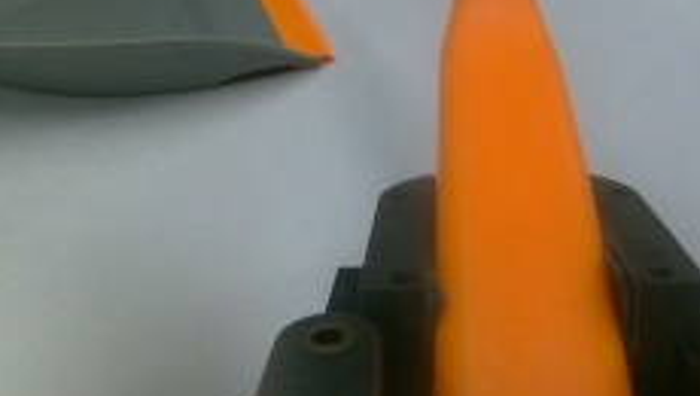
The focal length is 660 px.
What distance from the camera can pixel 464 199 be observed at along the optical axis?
88 millimetres

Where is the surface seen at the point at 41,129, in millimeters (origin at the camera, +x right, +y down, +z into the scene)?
(-97, -22, 226)

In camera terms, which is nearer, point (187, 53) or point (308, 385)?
point (308, 385)

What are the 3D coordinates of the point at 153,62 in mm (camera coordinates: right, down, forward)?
(-61, -43, 219)

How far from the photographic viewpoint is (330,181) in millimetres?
194

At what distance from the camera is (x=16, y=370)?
0.162 meters

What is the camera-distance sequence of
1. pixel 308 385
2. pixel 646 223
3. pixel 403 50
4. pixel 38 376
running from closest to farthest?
pixel 308 385, pixel 646 223, pixel 38 376, pixel 403 50

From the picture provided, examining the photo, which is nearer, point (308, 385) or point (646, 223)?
point (308, 385)

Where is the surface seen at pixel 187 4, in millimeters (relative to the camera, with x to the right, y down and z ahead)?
(-62, -75, 267)

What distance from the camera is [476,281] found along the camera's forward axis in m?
0.081

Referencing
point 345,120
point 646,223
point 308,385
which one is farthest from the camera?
point 345,120

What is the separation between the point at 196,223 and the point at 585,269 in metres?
0.130

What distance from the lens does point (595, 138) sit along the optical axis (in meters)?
0.193

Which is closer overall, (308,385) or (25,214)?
(308,385)

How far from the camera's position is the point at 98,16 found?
0.883 ft

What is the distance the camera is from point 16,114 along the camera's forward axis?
0.767 feet

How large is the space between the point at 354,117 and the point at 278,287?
6.8 cm

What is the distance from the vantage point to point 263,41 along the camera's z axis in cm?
22.3

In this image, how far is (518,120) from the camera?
0.290 feet

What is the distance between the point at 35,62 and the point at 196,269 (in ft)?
0.303

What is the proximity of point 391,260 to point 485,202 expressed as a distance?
0.015m

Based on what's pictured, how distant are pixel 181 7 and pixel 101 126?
68mm

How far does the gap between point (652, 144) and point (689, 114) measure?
21 millimetres
